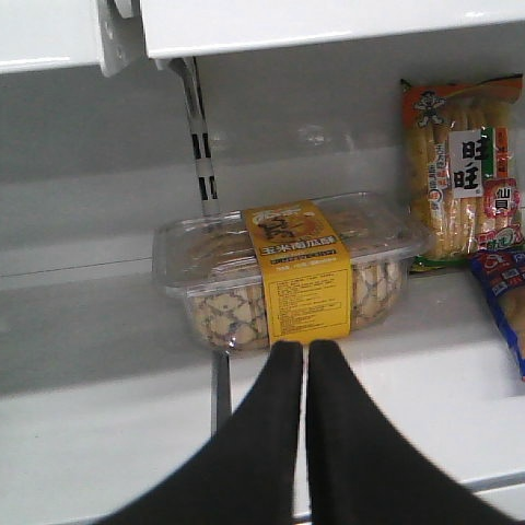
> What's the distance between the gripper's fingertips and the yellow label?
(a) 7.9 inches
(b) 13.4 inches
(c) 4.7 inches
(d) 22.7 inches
b
